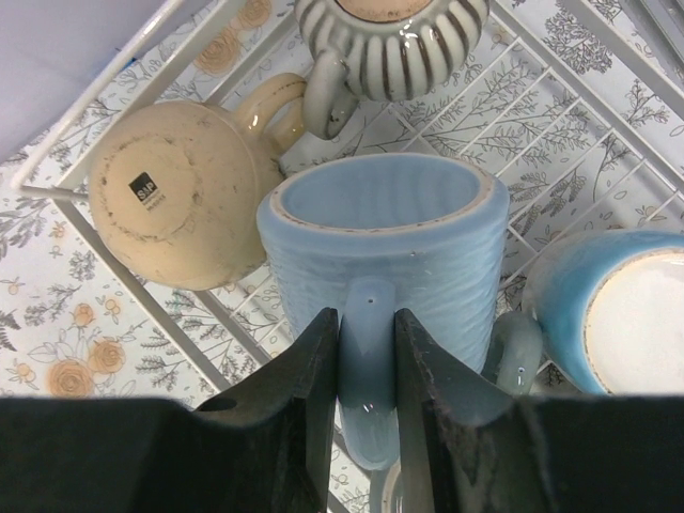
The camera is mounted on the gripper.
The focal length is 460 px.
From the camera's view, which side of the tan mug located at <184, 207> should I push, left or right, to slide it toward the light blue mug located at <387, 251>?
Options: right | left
left
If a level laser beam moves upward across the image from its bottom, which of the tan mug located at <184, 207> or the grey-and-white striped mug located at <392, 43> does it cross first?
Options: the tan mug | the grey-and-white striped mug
the tan mug
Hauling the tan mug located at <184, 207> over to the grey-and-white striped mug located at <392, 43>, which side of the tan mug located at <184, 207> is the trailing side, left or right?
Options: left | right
left
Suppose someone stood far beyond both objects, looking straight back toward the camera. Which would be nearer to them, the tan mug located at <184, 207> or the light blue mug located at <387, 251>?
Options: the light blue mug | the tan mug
the tan mug
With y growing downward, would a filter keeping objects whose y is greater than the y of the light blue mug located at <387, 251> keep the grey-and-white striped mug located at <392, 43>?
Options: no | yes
no
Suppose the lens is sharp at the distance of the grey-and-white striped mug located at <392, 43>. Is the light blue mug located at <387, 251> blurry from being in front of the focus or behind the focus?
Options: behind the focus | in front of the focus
in front of the focus
